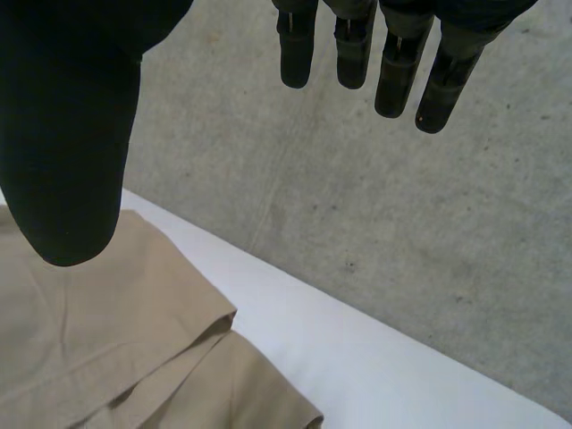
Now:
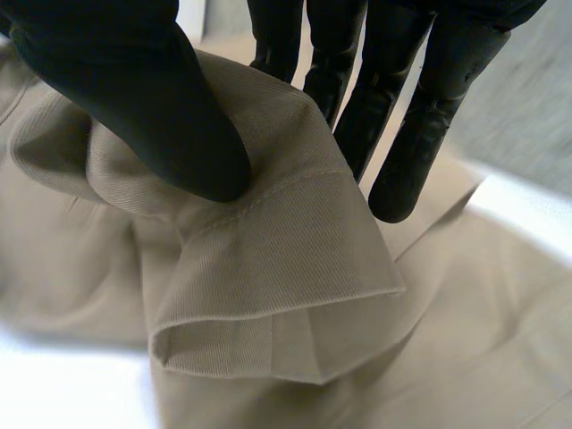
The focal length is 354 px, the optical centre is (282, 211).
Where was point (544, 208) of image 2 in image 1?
[335, 316]
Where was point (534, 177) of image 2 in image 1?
[332, 290]
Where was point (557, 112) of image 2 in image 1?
[341, 242]
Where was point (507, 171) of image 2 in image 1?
[314, 284]
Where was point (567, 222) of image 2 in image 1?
[348, 327]
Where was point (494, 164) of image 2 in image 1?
[306, 278]
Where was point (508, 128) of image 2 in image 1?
[312, 251]
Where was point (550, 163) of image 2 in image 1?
[341, 279]
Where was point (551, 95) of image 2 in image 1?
[337, 230]
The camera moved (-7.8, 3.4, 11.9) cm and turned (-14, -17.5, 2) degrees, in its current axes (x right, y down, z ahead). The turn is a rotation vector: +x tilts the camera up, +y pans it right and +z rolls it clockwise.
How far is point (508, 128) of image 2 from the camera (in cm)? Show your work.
In image 1: (312, 251)
Lens distortion: small
Without the rotation = (312, 251) rotated by (14, 17.5, -2) degrees = (428, 160)
Disparity in x = 428 − 508 = -80 px
Pixels from centre = 428 − 282 = 146 px
Depth = (focal length × move right − pixels from centre × move ahead) / disparity = (354 × (-7.8) − 146 × 11.9) / (-80) = (-2761.2 − 1737.4) / (-80) = -4498.6 / (-80) = 56.2 cm
